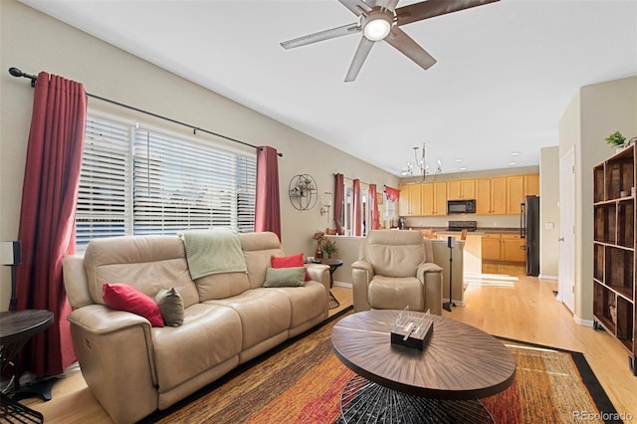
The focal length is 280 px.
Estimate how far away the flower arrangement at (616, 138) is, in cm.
257.6
